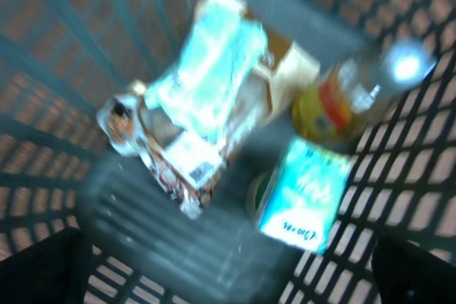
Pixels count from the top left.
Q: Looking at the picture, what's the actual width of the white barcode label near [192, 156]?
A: Approx. 5.0 centimetres.
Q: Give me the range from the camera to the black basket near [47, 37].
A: Approx. 16.6 centimetres.
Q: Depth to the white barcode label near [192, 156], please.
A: Approx. 28.6 centimetres.
